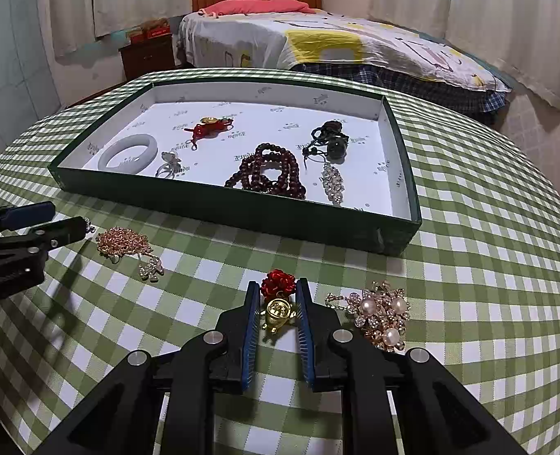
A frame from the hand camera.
point 101,119 compared to point 278,318, nearer - Point 278,318.
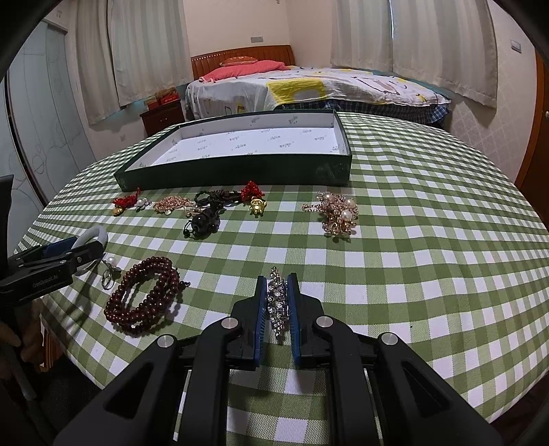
point 269,231 compared to point 249,127, nearer - Point 269,231.
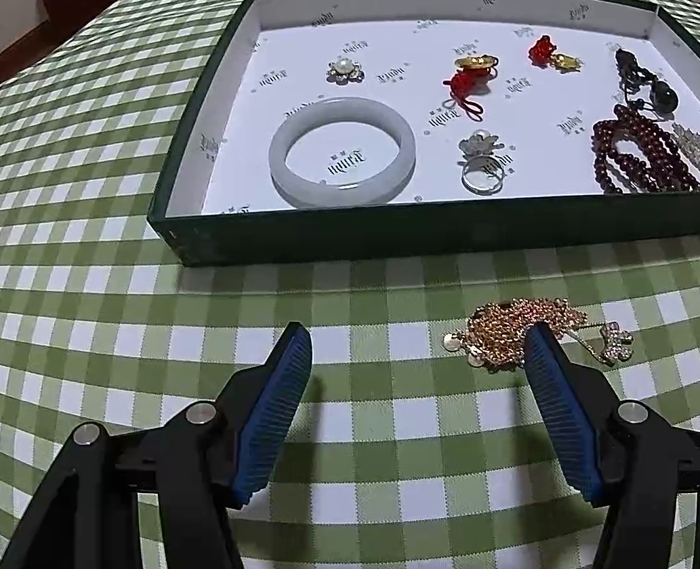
point 547,555 compared to point 655,170, nearer - Point 547,555.
